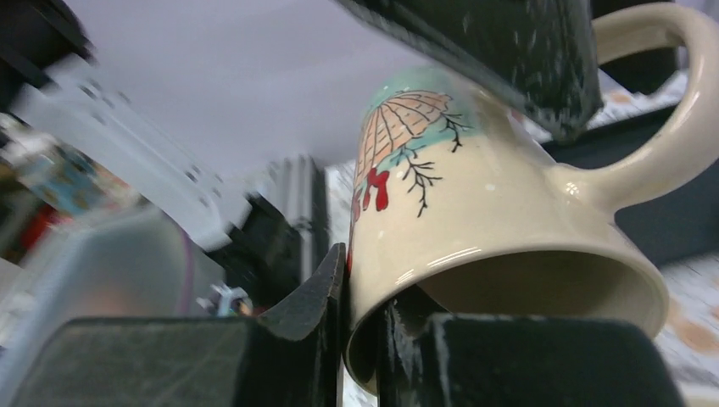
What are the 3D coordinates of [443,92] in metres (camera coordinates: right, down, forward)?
(0.029, -0.042, 0.134)

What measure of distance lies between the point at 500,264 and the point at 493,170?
0.193 ft

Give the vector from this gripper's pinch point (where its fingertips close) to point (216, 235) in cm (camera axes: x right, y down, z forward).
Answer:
(-14.8, 1.0, 22.4)

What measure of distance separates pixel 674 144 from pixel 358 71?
58.5 centimetres

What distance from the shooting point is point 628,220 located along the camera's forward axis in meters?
0.443

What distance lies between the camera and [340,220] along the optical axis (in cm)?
57.2

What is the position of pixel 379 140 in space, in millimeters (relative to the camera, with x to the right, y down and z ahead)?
(6, -25, 134)

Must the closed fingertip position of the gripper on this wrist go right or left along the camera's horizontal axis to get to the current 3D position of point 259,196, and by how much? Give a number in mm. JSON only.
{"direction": "left", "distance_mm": 119}

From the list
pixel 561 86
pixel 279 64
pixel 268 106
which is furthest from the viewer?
pixel 268 106

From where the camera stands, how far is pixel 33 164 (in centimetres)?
67.7

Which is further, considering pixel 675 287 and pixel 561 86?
pixel 675 287

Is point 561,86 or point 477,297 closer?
point 561,86

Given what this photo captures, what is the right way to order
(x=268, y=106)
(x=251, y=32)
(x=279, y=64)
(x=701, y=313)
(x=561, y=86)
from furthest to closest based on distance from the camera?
(x=268, y=106) > (x=279, y=64) > (x=251, y=32) > (x=701, y=313) > (x=561, y=86)

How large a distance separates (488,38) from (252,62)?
57.5 centimetres

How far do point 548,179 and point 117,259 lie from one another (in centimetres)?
73.0

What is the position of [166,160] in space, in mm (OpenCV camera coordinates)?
(-184, -44, 342)

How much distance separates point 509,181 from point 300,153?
654 mm

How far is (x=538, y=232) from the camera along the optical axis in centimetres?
8.3

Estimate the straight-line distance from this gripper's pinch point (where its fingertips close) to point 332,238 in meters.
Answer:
0.406

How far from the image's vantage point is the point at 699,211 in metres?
0.429

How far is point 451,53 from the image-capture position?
100mm

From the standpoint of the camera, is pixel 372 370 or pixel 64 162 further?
pixel 64 162

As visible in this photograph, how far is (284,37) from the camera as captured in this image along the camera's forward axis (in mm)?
571

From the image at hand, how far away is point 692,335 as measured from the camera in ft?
1.123

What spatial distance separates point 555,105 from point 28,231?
2071 mm

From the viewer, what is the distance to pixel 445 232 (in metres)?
0.089

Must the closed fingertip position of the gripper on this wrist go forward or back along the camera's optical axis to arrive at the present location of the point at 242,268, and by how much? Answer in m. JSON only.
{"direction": "forward", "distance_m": 0.249}
